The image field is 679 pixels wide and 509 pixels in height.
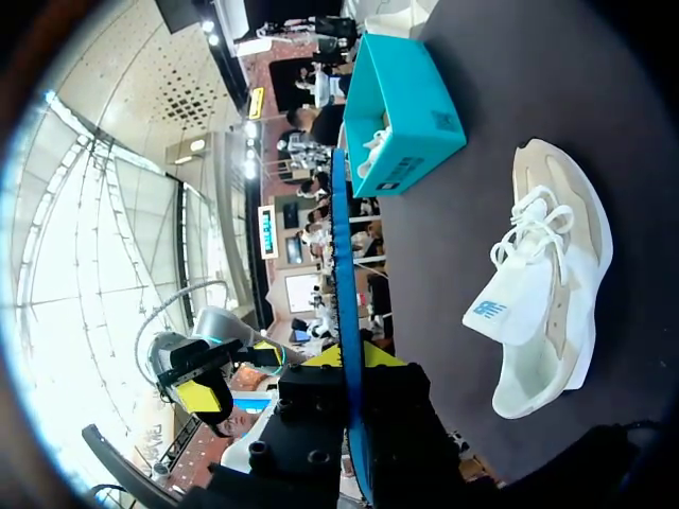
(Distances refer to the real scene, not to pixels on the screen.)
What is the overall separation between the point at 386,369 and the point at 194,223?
23.279 ft

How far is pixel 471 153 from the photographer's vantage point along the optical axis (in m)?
0.309

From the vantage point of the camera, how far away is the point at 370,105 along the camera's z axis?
1.873 ft

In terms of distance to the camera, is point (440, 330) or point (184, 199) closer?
point (440, 330)

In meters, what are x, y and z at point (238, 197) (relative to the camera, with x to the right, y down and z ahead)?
(-3.601, -1.952, 6.043)

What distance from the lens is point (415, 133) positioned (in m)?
0.293

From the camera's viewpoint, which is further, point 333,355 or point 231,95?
point 231,95

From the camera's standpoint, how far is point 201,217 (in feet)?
17.386

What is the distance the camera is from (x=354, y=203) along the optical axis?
9.744 feet

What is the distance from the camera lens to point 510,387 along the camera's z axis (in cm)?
16.4

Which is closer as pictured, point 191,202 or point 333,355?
point 333,355

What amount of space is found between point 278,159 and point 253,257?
10.229ft

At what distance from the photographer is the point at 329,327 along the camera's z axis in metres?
2.879

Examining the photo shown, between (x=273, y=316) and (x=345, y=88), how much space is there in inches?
263.56

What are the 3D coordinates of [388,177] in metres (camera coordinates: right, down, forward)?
(0.078, -0.192, 0.486)

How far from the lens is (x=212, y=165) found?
5030 millimetres

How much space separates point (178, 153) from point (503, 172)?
7.491 meters
